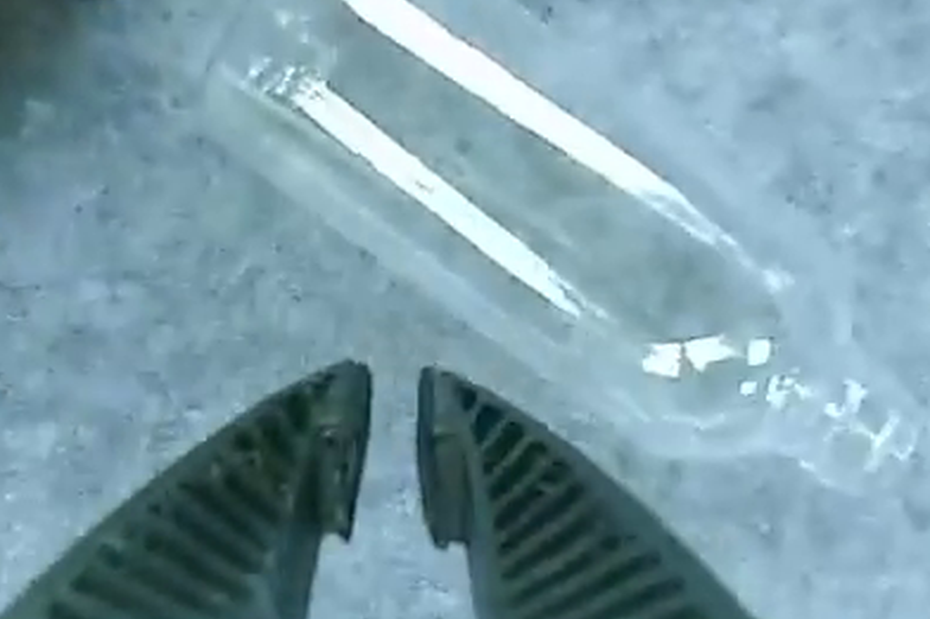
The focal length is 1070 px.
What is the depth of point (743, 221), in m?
0.176
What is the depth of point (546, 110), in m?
0.176
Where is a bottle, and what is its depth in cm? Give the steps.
Pixel: (558, 207)
Edges: (495, 341), (668, 100)
Span in pixels = sqrt((668 - 495)^2 + (341 - 100)^2) = 297 px
Physical span ≈ 4.9 cm
Depth = focal length * physical span / span in pixels = 1070 * 4.9 / 297 = 17.7 cm
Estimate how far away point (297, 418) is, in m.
0.114
